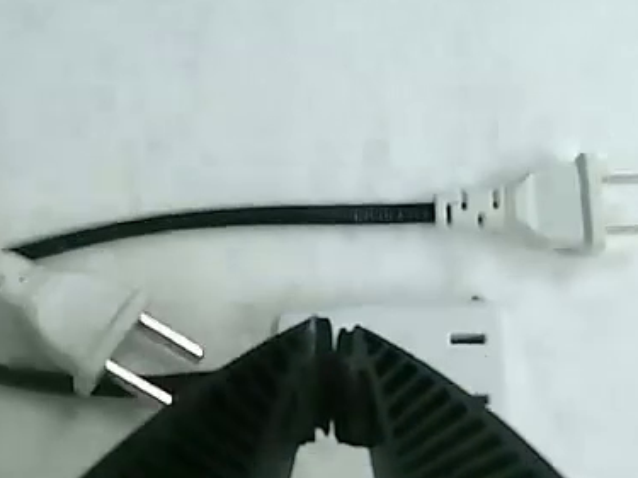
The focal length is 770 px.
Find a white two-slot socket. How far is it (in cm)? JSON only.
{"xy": [455, 337], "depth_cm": 15.9}
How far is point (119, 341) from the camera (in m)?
0.163
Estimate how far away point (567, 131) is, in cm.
19.6
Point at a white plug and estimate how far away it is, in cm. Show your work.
Location: (553, 206)
Edges: (543, 164), (554, 248)
Apparent size = sqrt((554 - 543)^2 + (248 - 164)^2) = 85 px
Actual size: about 2.0 cm
Depth = focal length * actual size / apparent size = 770 * 2.0 / 85 = 18.1 cm
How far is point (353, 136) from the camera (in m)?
0.191
